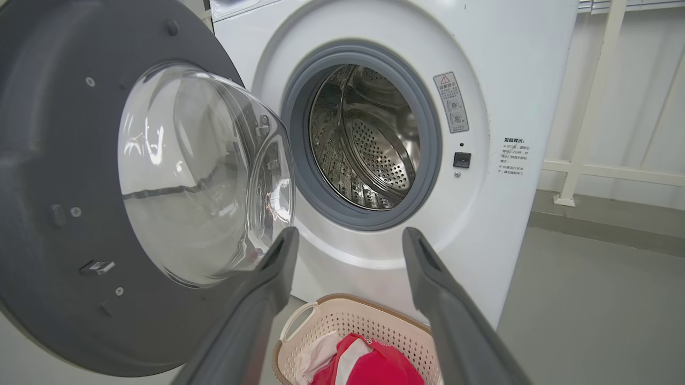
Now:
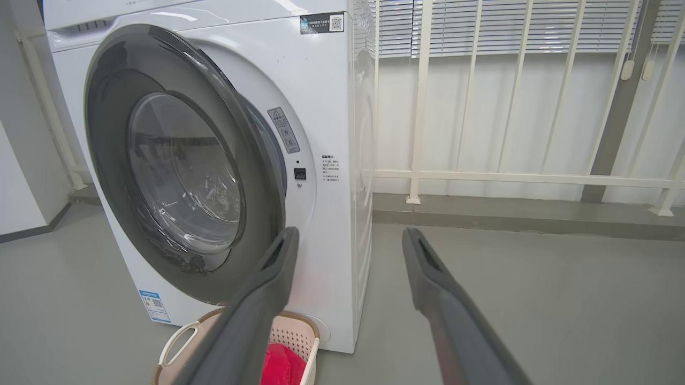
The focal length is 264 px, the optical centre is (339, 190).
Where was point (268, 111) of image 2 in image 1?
[435, 77]
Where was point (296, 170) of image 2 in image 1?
[457, 155]
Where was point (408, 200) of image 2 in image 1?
[557, 200]
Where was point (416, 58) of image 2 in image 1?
[601, 13]
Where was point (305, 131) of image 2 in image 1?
[486, 104]
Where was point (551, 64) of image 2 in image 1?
out of view
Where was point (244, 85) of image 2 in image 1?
[408, 45]
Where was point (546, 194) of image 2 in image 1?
out of view
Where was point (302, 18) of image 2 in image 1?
out of view
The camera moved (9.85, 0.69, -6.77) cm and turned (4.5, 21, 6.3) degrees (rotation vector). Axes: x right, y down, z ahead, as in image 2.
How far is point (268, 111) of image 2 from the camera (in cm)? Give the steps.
Same point in image 1: (435, 77)
Lens distortion: small
Corrected for the turn = (435, 77) rotated by (-4.5, -21, -6.3) degrees = (323, 102)
Shift in x = 323 - 268 = 55 px
Pixels from centre = 323 - 339 = -16 px
Depth = (focal length × move right - pixels from centre × move ahead) / shift = (264 × 9.85 - (-16) × (-6.77)) / 55 = (2600.4 - 108.32) / 55 = 2492.08 / 55 = 45.3 cm
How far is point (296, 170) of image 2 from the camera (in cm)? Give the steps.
Same point in image 1: (457, 155)
Lens distortion: small
Corrected for the turn = (457, 155) rotated by (-4.5, -21, -6.3) degrees = (350, 172)
Shift in x = 350 - 296 = 54 px
Pixels from centre = 350 - 339 = 11 px
Depth = (focal length × move right - pixels from centre × move ahead) / shift = (264 × 9.85 - 11 × (-6.77)) / 54 = (2600.4 - (-74.47)) / 54 = 2674.87 / 54 = 49.5 cm
